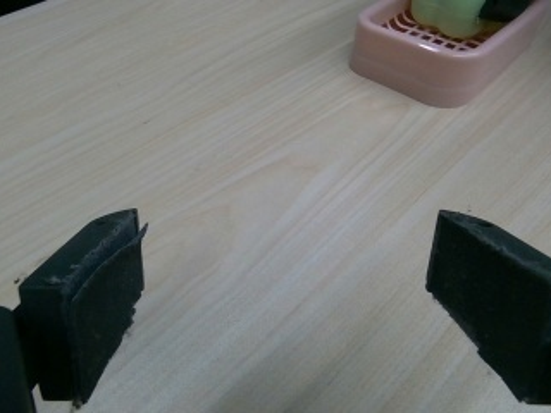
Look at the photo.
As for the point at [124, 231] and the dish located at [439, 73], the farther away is the dish located at [439, 73].
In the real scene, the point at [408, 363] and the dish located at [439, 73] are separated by 6.6 inches, point to point.
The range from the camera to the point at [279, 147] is 8.7 inches.
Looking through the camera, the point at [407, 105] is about 9.5 inches away.
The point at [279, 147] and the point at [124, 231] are 5.8 inches apart.
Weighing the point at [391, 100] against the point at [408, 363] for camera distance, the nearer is the point at [408, 363].
